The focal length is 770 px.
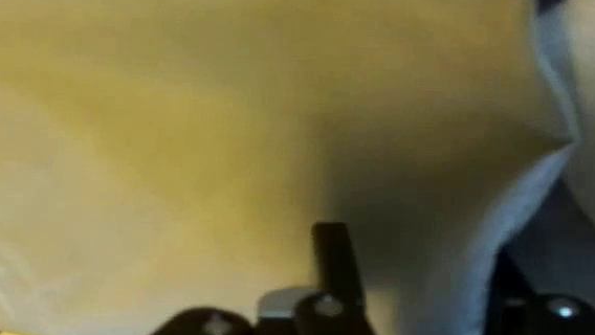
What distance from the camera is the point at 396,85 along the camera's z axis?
160mm

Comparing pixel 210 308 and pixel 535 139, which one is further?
pixel 535 139

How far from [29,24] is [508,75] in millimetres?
115

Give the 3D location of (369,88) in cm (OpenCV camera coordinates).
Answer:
(1.5, -1.6, 16.3)

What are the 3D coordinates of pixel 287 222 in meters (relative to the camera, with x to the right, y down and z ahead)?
(-0.003, 0.013, 0.184)

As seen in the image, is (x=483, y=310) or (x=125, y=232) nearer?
(x=483, y=310)

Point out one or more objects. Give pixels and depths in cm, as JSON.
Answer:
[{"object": "brown cloth", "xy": [104, 134], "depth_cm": 20.0}]

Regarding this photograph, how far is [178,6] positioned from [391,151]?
0.183 feet

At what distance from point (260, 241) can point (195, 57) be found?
48 millimetres

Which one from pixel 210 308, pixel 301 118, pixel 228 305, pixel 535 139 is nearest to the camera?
pixel 210 308

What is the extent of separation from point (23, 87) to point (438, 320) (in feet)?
0.404

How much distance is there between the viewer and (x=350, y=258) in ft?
0.487

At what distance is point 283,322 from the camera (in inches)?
5.07

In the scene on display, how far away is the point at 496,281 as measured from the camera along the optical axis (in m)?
0.149

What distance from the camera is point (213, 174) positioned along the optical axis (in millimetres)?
190

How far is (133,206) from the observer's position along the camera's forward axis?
0.205 m

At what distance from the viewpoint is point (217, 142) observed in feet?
0.609

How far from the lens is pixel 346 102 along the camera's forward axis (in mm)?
166
